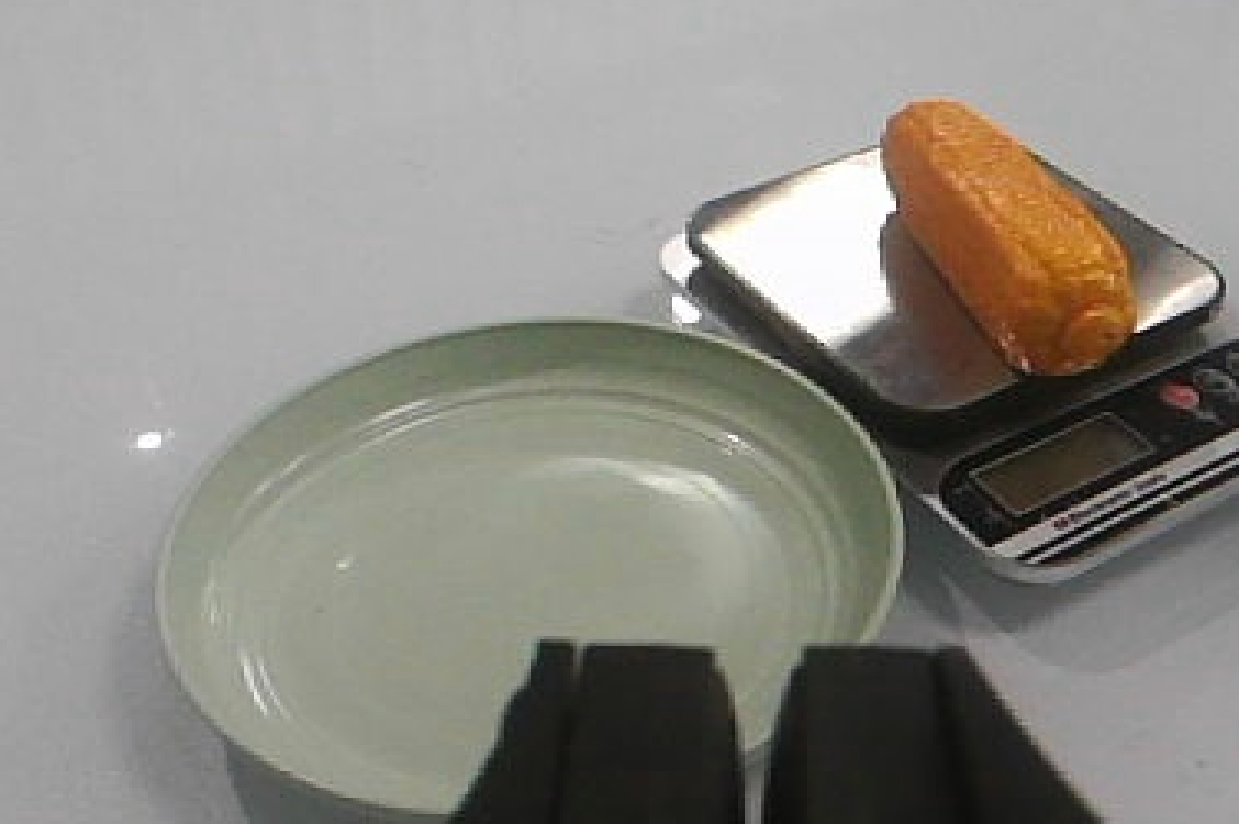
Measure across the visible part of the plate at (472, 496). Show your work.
True size ~ 19.5 cm
Edges: (161, 633), (890, 479)
Apparent size = sqrt((890 - 161)**2 + (633 - 479)**2) = 745 px
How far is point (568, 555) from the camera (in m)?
0.46
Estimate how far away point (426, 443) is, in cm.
49.5
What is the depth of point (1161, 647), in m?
0.44
